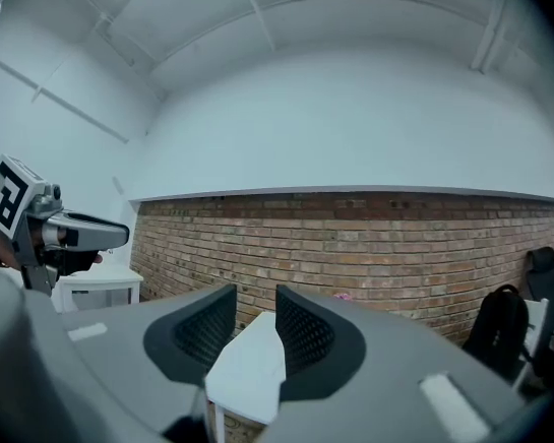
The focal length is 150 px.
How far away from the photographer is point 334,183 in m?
0.71

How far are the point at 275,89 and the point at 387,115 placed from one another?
0.78 meters

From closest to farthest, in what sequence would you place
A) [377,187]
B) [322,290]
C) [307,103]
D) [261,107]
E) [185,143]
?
1. [377,187]
2. [322,290]
3. [307,103]
4. [261,107]
5. [185,143]

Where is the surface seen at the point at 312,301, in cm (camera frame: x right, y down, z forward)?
(2.1, 4.7, 8.5)

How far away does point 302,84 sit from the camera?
2.840ft

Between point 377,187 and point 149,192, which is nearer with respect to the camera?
point 377,187

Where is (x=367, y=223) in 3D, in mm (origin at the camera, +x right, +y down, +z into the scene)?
(478, 12, 764)

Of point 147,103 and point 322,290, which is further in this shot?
point 147,103

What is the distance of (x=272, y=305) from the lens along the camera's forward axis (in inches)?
31.83

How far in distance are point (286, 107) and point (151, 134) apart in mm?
1679

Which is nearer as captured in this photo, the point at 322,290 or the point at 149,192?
the point at 322,290

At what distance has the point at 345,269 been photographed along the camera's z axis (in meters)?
0.75

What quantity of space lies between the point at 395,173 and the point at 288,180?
537 millimetres

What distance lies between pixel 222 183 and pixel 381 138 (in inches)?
36.97

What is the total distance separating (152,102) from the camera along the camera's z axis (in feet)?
4.41

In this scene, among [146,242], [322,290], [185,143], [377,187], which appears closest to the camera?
[377,187]

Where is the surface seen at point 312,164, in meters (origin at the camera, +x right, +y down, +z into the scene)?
(0.186, -0.291, 0.751)

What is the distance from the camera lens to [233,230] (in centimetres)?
96.3

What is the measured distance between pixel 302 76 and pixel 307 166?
0.81 metres

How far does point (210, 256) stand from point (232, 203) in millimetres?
391

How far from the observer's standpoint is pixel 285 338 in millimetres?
97

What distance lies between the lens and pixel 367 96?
73.0 cm

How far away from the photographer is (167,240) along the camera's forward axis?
1120mm
